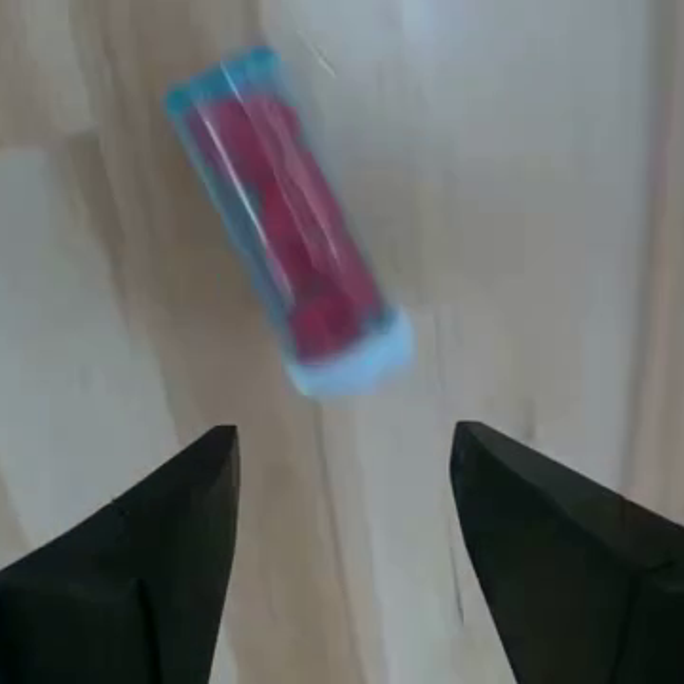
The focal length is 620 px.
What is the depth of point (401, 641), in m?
0.18
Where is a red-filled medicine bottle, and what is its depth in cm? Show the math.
Position in the image: (285, 217)
Edge pixels: (209, 69), (369, 388)
Apparent size = sqrt((369 - 209)**2 + (388 - 69)**2) = 357 px
Physical size ~ 7.7 cm
Distance from the camera = focal length * physical size / apparent size = 620 * 7.7 / 357 = 13.4 cm
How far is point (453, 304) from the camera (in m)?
0.14
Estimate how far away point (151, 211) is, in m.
0.13
